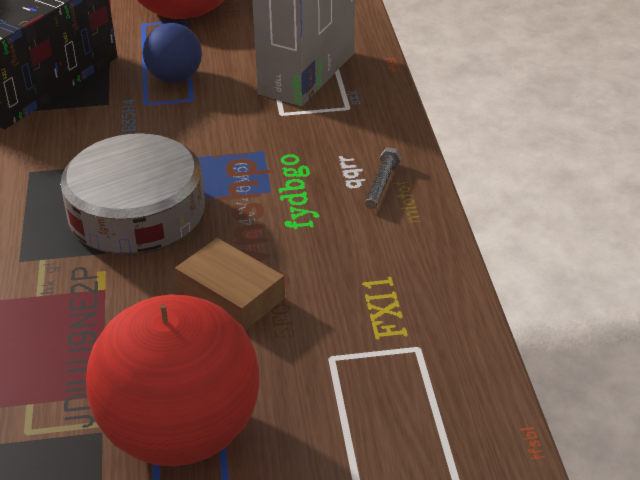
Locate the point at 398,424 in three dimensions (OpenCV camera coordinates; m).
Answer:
(0.040, 0.093, 0.546)

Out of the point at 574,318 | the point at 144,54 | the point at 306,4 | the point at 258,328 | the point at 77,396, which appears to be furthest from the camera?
the point at 574,318

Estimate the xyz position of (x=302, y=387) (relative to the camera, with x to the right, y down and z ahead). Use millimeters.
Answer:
(-9, 77, 566)

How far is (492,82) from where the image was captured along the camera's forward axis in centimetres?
214.4

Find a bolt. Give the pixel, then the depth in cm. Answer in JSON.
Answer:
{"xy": [382, 176], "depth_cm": 69.1}

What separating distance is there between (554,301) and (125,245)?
1.127 metres

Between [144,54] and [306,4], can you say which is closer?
[306,4]

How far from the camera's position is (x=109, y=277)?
0.634m

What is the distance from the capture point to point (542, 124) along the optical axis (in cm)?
202.9

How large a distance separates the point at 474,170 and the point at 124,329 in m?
1.478

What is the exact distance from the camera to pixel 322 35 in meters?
0.766

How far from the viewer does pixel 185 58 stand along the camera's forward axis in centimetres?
77.3

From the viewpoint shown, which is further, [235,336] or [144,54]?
[144,54]

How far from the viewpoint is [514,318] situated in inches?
64.22

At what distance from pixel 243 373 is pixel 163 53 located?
0.340 m

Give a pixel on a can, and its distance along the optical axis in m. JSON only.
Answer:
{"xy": [133, 193], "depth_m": 0.638}

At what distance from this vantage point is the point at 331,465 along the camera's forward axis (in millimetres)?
527

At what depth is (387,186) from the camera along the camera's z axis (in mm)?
698

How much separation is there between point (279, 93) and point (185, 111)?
0.068 m
